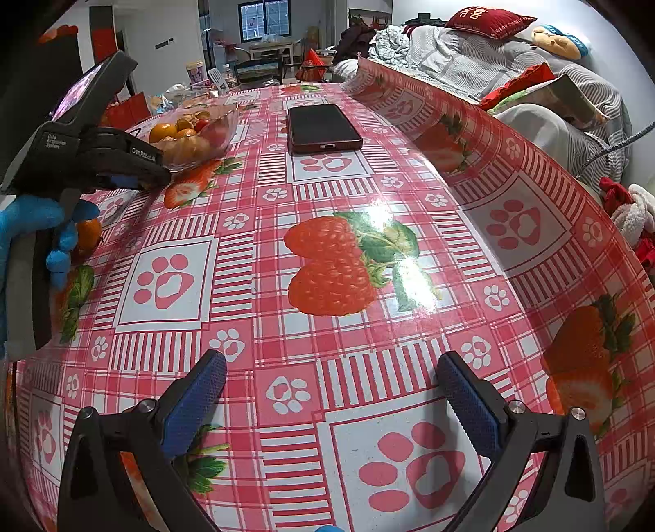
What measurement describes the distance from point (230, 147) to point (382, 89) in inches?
11.14

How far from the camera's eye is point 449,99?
0.196 meters

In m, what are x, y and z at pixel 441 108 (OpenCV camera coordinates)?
(0.128, -0.198, 0.220)

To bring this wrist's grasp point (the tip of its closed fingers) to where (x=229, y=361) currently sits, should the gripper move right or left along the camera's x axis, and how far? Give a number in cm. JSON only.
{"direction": "left", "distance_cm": 5.0}

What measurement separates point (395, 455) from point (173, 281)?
158 millimetres

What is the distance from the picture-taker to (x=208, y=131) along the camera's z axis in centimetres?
20.1

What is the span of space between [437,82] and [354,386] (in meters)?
1.758

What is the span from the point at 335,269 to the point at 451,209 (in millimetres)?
110

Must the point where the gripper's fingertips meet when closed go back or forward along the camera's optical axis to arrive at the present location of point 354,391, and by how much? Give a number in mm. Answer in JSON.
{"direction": "back", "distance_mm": 24}

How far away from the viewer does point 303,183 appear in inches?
7.86

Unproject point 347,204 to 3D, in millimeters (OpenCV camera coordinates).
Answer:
(13, -55, 180)

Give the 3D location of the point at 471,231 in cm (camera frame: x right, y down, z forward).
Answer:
(10.5, -3.6, 16.3)

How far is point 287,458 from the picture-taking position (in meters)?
0.087

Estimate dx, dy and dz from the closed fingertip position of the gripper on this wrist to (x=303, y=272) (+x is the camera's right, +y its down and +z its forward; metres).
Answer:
(-0.016, -0.041, 0.015)

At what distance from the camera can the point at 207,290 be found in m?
0.136

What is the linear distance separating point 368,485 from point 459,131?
29.3cm

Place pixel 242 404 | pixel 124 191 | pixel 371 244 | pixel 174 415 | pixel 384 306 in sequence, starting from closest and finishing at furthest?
1. pixel 174 415
2. pixel 242 404
3. pixel 384 306
4. pixel 371 244
5. pixel 124 191

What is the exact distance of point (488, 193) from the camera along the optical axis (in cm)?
17.0

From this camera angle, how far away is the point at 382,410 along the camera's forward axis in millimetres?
100

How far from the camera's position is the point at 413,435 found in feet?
0.300

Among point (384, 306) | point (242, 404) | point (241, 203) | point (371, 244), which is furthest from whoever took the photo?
point (241, 203)

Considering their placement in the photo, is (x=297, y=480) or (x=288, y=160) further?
(x=288, y=160)

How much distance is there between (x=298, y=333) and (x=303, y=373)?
0.067 ft

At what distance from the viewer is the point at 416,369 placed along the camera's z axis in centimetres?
11.0

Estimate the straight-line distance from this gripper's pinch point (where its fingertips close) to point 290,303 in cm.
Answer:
3.3

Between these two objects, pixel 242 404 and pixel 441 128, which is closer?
pixel 242 404

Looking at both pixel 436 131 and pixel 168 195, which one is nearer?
pixel 168 195
